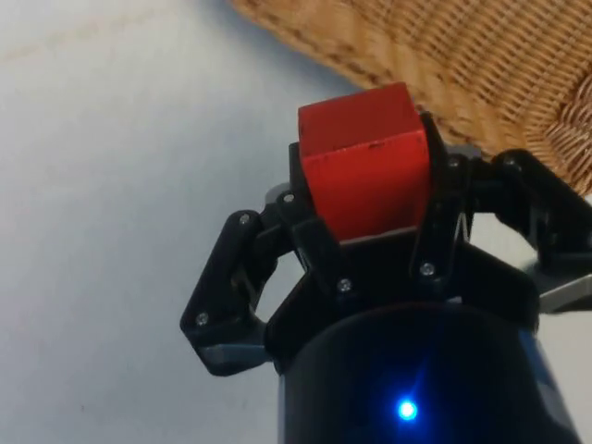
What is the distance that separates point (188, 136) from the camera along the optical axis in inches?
15.43

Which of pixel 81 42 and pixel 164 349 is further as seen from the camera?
pixel 164 349

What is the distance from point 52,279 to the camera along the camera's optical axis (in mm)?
429

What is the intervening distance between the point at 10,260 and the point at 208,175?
15.9cm

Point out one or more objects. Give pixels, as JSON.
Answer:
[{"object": "cube", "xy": [366, 157]}]

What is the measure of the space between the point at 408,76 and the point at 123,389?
34.5 cm

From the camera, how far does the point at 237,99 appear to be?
385mm

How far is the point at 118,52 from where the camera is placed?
1.186 ft

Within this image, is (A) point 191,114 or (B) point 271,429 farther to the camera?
(B) point 271,429

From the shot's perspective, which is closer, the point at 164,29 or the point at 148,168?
the point at 164,29

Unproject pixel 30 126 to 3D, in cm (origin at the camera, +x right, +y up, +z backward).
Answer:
(-17.6, 7.0, -37.5)

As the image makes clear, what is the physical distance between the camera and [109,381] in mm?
479

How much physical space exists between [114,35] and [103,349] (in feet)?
0.81

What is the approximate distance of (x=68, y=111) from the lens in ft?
1.23

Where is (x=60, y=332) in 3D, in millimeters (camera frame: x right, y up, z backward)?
(-188, -80, -450)

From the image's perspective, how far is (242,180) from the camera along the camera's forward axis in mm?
412

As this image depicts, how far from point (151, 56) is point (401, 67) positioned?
16.0 cm

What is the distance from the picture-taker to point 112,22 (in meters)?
0.35
